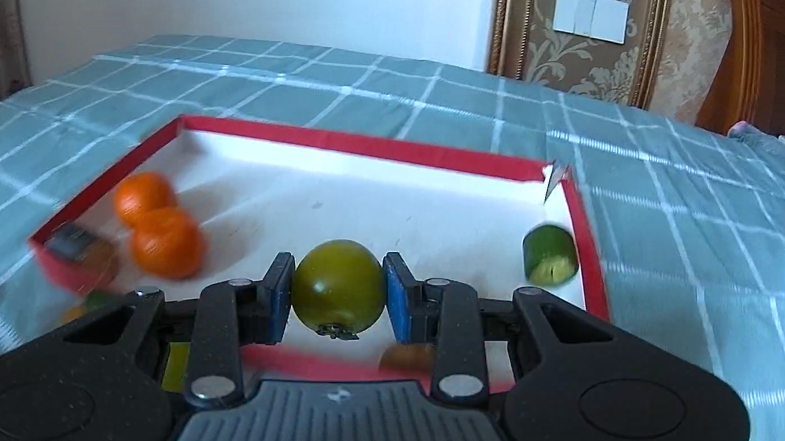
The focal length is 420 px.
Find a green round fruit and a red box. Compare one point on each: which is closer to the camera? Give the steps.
Green round fruit: pixel (338, 286), depth ≈ 12.1 cm
Red box: pixel (371, 146), depth ≈ 32.0 cm
Comparison: 12.1 < 32.0
Answer: green round fruit
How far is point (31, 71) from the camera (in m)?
0.990
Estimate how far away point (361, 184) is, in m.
0.317
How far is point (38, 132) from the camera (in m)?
0.386
